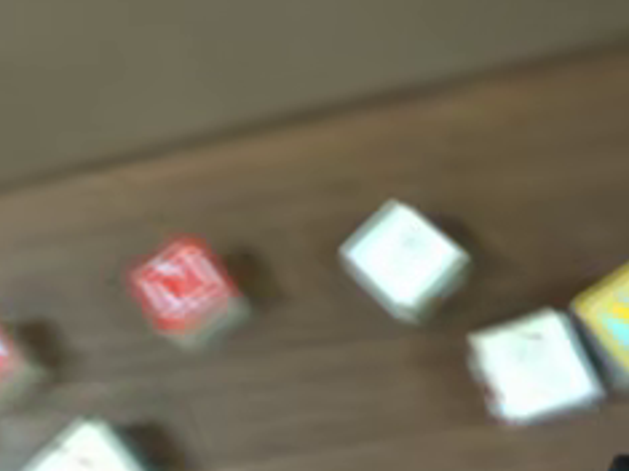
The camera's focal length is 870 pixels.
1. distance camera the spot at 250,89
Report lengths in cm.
The depth is 36.4 cm.
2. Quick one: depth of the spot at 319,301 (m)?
About 0.361 m from the camera.
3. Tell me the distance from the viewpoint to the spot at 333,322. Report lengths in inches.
The depth is 14.1 in.
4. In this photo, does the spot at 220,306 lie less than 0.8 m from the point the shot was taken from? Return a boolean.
true
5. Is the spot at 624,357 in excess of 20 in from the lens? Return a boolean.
false
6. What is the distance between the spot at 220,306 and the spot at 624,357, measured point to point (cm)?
Roughly 14.2 cm in a straight line.
